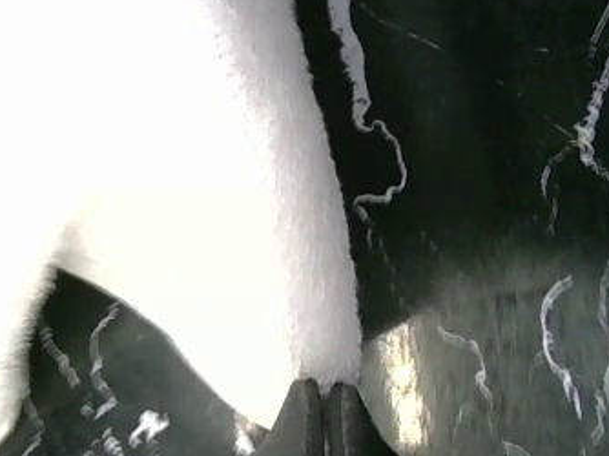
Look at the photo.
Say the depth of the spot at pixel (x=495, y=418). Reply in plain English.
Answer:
I'd estimate 0.204 meters.
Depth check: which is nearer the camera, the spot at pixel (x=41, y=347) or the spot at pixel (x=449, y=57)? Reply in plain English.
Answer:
It's the spot at pixel (x=449, y=57).
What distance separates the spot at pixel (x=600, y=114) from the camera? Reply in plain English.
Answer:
0.169 meters or so.
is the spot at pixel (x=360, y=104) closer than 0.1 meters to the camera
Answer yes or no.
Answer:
No
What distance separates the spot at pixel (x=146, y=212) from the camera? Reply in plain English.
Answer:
0.223 meters from the camera.
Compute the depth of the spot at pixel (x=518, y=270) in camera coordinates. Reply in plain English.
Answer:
Depth: 0.188 meters.
